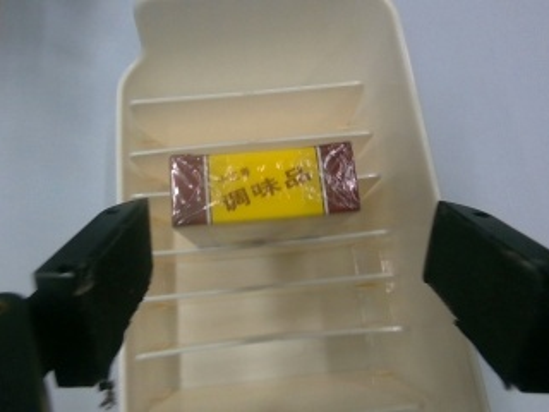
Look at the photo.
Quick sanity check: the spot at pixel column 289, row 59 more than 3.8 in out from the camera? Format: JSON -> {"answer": true}
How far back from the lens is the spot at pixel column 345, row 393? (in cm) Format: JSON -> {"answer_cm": 18.1}
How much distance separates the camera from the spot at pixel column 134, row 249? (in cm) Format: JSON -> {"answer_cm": 8.3}
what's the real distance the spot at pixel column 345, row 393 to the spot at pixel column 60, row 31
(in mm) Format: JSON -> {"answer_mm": 304}
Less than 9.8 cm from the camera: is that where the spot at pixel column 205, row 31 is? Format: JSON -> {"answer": false}
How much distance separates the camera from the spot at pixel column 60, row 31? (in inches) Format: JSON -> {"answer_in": 10.5}
